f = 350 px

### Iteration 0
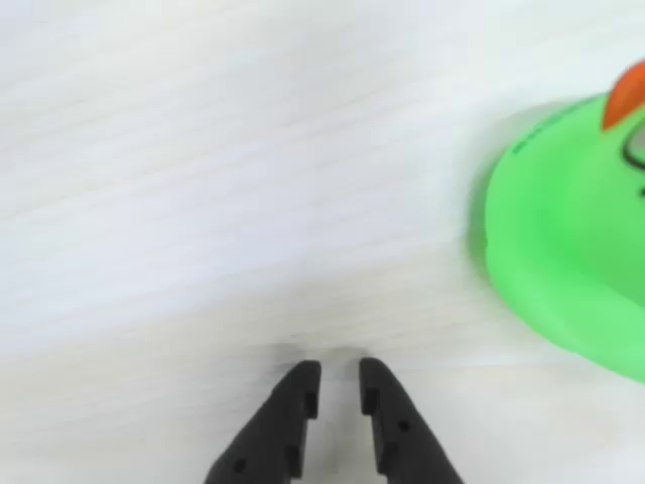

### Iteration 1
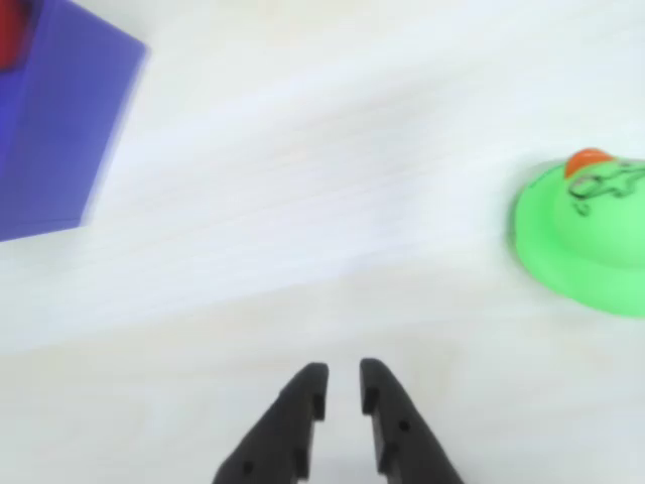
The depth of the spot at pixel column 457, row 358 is 6 inches.
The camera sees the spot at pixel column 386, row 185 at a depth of 7 inches.
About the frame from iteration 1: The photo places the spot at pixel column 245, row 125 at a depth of 8 inches.
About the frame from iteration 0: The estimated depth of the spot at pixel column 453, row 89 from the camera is 4 inches.
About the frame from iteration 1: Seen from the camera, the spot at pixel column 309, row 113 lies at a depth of 8 inches.
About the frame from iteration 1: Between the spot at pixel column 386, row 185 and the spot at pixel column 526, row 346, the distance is 4 inches.
